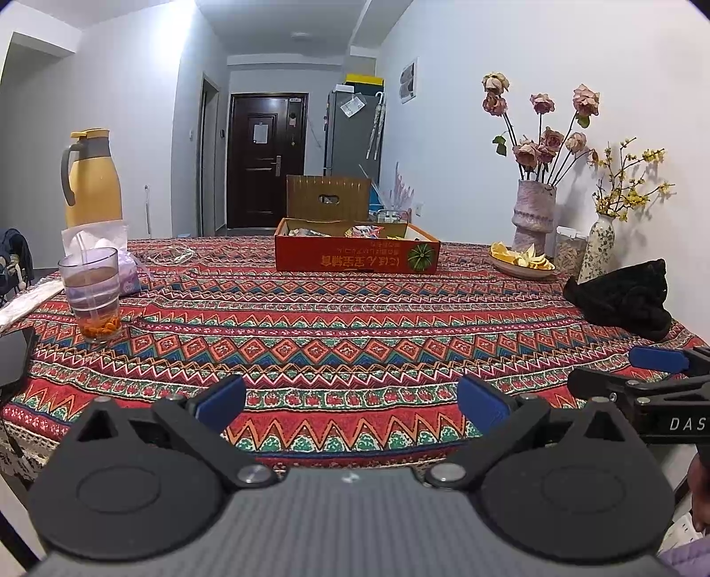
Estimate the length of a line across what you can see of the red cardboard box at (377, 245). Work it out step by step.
Real size ~ 32.3 cm
Edges: (275, 244), (439, 247)
Size in pixels = sqrt((439 - 275)**2 + (247 - 244)**2) = 164 px
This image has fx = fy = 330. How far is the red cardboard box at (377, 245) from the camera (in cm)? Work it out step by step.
Distance from the camera = focal length * real size / size in pixels = 330 * 32.3 / 164 = 65.0 cm
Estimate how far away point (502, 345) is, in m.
0.399
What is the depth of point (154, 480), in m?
0.048
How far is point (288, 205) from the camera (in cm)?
144.9
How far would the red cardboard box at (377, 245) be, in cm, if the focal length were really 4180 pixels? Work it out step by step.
Distance from the camera = focal length * real size / size in pixels = 4180 * 32.3 / 164 = 823.3 cm
